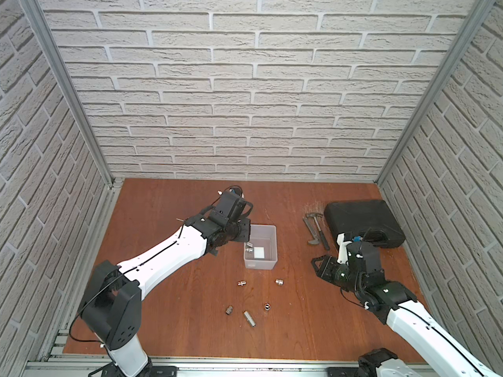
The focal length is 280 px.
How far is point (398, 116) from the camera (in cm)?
102.9
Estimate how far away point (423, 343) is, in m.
0.496
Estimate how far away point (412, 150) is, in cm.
106.3
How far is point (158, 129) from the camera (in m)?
1.076
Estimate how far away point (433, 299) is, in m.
0.947
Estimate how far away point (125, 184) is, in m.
1.223
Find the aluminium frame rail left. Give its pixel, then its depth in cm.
(114, 188), 123.2 cm
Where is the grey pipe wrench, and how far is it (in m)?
(314, 241), 1.039 m
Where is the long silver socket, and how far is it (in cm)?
(247, 316), 86.0 cm
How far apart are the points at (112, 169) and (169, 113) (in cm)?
39.6
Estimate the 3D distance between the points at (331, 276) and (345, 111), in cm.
61.4
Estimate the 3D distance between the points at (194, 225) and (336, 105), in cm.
71.4
